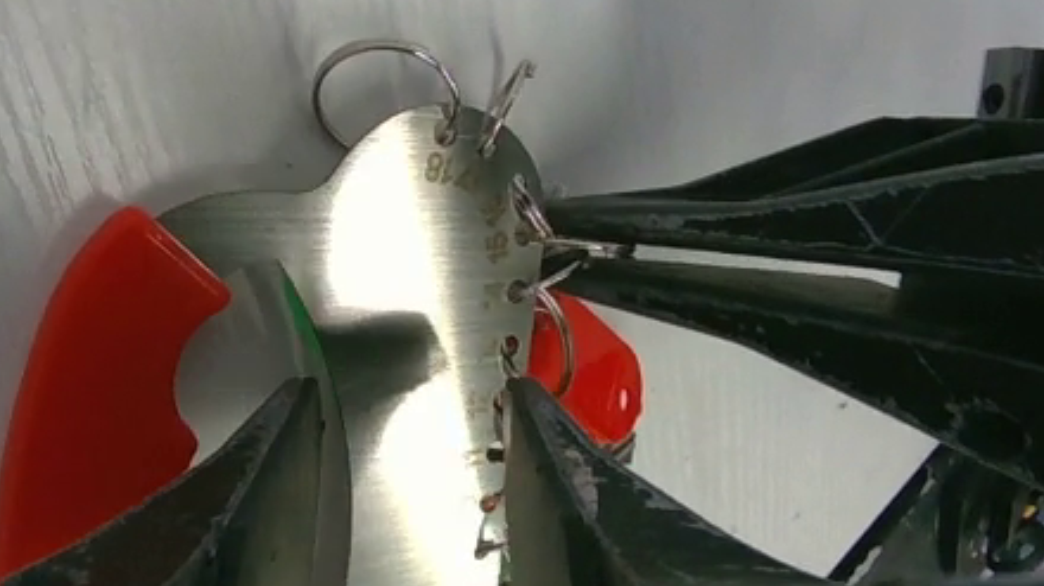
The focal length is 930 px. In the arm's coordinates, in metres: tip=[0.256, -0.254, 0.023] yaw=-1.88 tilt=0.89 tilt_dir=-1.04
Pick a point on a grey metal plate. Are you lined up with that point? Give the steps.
Grey metal plate: at (399, 255)
Going straight down, the gripper lands at: (380, 382)
Gap right in the image ≈ 0.004 m
Gap up in the image ≈ 0.021 m
Image right, in the arm's axes = (cos(yaw), sin(yaw)) = (cos(-1.88), sin(-1.88)) = (-0.304, -0.953)
Image up, in the arm's axes = (-sin(yaw), cos(yaw)) = (0.953, -0.304)
Move = gap right × image right + gap up × image up = 0.004 × (-0.304, -0.953) + 0.021 × (0.953, -0.304) = (0.019, -0.010) m
Target = tip + move = (0.256, -0.254) + (0.019, -0.010) = (0.275, -0.264) m
Distance to move = √(0.019² + (-0.010)²) = 0.021 m
Lined up (within 0.02 m)? 0.021 ≥ 0.02, so no
